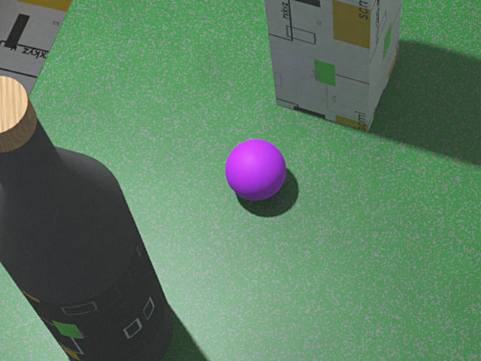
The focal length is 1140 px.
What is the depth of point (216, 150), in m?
0.833
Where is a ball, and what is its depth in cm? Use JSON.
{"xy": [255, 169], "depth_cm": 77.8}
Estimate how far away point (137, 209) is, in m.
0.817
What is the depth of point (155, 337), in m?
0.732
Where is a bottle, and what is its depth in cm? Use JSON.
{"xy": [75, 244], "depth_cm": 58.5}
